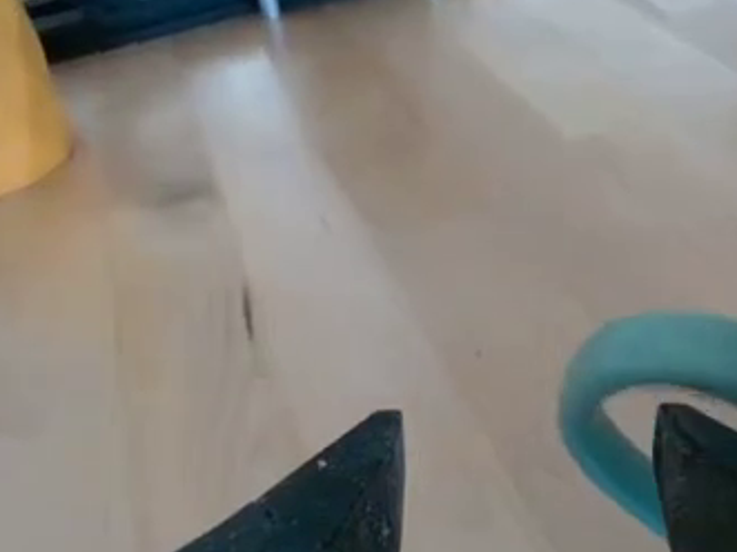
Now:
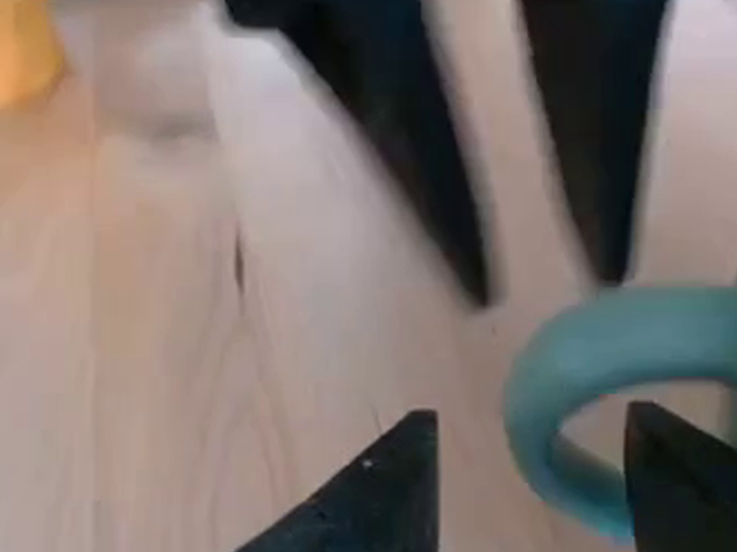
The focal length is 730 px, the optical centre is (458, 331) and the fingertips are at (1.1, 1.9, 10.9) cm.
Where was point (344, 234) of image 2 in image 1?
[341, 278]
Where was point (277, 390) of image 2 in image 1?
[291, 422]
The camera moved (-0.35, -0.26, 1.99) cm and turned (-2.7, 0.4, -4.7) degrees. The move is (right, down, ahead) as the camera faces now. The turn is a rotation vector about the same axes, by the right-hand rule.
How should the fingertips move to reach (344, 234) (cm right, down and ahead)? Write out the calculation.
Match in image 1: (341, 278)
Lens distortion: small
Without the rotation = (341, 278) rotated by (2.7, -0.4, 4.7) degrees = (341, 234)
Parallax in x = 341 - 344 = -3 px, too small to triangulate
Estimated depth ~ 23.1 cm
Right of the camera = (x - centre x) * depth / focal length = (344 - 458) * 23.1 / 730 = -3.6 cm
Down from the camera = (y - centre y) * depth / focal length = (234 - 331) * 23.1 / 730 = -3.1 cm
Offset = (right, down, depth) - fingertips = (-3.6, -3.1, 23.1) - (1.1, 1.9, 10.9) = (-4.7, -5.0, 12.2) cm
Would closing now pinch that exact spot? no
